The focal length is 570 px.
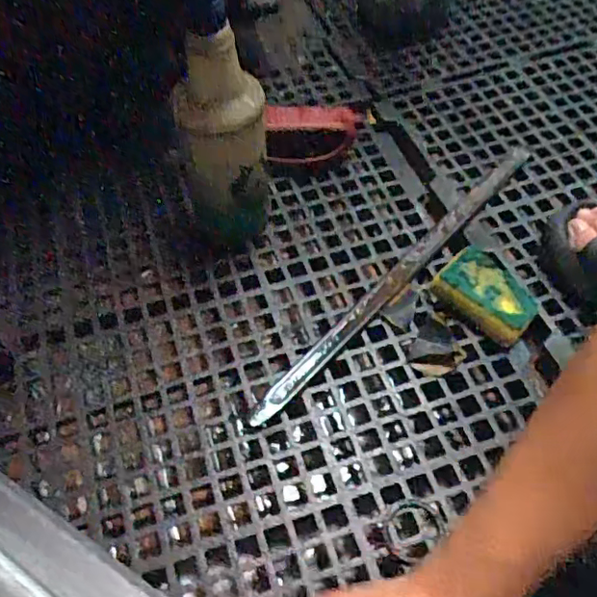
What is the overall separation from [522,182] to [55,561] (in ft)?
1.991

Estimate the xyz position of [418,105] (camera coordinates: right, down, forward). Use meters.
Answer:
(0.159, -0.256, 0.756)

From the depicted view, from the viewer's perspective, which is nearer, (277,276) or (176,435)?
(176,435)

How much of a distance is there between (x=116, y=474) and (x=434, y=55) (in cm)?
68.5

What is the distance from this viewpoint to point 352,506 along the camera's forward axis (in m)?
0.473

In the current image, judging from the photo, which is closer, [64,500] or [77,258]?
[64,500]

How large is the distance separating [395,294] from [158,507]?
0.983 ft

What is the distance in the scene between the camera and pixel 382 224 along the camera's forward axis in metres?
0.646

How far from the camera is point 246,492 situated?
47.9 centimetres

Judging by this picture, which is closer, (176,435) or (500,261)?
(176,435)

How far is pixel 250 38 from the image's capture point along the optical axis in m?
0.713

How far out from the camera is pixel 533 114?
0.749 m

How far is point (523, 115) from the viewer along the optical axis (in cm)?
74.9

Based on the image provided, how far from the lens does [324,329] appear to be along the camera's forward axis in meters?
0.572

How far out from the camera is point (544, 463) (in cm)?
33.5

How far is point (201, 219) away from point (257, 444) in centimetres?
24.0

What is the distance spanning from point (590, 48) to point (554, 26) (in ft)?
0.229

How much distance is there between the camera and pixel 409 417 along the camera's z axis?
0.521 m

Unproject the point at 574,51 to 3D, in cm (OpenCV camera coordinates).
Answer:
(40.0, -35.8, 82.4)

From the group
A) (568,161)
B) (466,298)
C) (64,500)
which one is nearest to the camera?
(64,500)

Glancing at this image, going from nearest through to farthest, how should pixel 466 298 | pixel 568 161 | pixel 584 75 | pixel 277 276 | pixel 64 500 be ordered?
pixel 64 500 → pixel 466 298 → pixel 277 276 → pixel 568 161 → pixel 584 75

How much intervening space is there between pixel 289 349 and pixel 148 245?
0.608 feet

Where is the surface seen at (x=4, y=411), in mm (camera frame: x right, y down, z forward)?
(-266, 102, 514)
